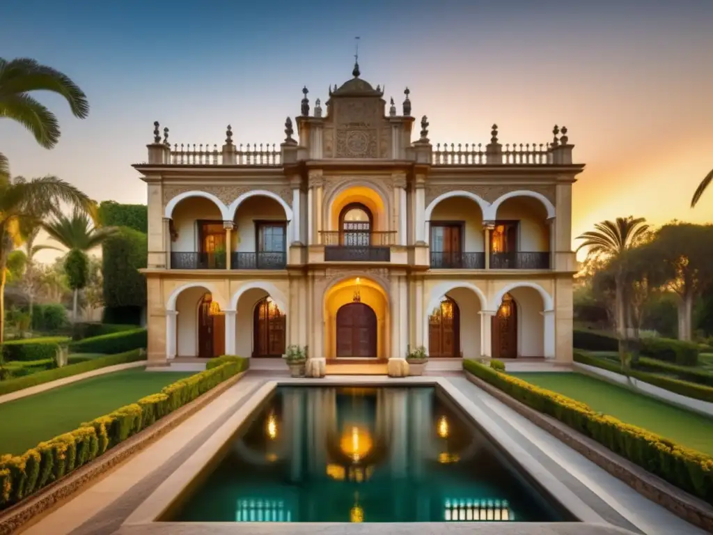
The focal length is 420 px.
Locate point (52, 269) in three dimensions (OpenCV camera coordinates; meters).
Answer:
(-38.16, 0.31, 52.22)

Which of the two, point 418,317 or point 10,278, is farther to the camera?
point 10,278

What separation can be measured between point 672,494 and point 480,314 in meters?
13.5

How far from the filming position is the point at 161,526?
5328 millimetres

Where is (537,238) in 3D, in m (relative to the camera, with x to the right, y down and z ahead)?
(8.61, -1.37, 19.73)

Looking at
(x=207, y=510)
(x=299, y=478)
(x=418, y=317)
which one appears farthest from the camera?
(x=418, y=317)

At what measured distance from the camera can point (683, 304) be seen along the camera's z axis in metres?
22.7

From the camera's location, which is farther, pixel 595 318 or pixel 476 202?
pixel 595 318

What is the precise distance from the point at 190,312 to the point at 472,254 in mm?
13654

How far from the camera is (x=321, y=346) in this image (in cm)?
1686

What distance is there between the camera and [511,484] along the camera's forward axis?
7.00 metres

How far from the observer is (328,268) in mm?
16859

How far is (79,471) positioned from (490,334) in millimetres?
15474

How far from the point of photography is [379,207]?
18.7 m

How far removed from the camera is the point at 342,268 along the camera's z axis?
55.3 feet

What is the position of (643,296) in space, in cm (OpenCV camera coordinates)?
(1448, 146, 2097)

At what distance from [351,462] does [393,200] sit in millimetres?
11482

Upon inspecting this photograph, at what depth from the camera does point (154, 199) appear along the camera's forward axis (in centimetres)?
1836

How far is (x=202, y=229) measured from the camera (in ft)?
65.6

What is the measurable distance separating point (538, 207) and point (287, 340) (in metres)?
13.1

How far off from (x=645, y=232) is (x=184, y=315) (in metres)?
24.1

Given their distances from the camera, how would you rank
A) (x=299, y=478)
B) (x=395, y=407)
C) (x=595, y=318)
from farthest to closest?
(x=595, y=318), (x=395, y=407), (x=299, y=478)
